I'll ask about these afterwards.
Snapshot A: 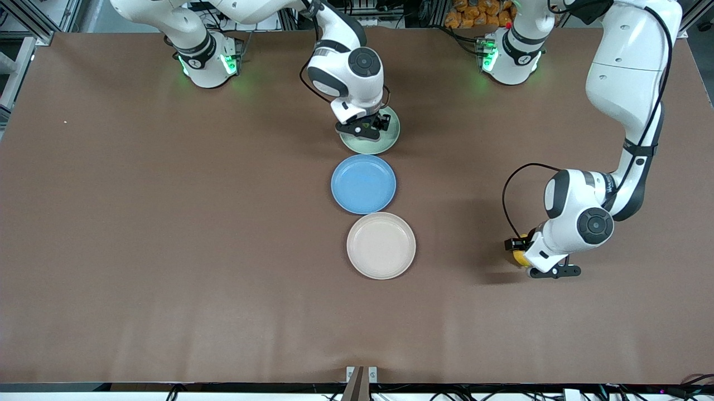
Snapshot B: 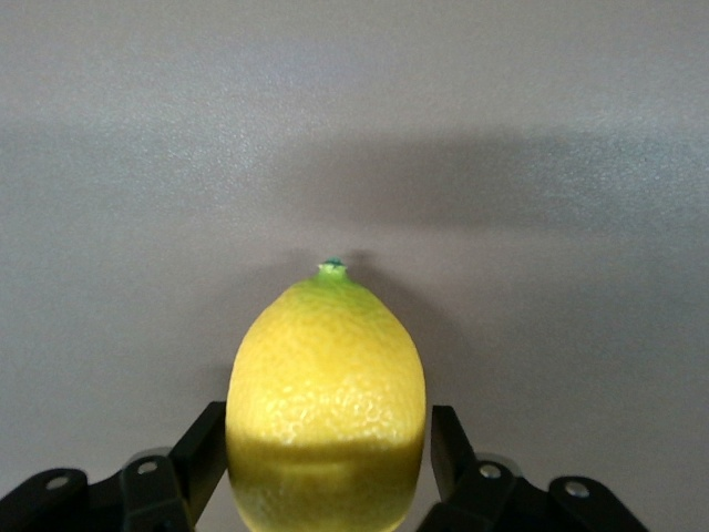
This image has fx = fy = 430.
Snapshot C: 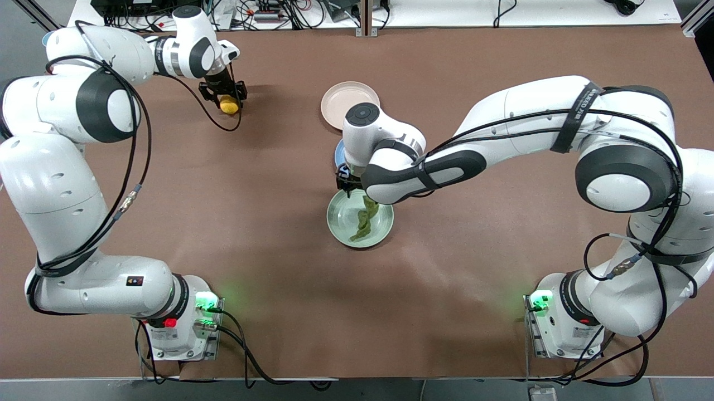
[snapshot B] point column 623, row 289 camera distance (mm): 155
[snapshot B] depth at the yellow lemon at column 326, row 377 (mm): 112
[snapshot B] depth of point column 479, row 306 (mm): 158
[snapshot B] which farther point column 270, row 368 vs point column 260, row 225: point column 260, row 225
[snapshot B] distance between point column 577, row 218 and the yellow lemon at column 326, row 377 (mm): 104
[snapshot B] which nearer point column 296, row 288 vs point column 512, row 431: point column 296, row 288
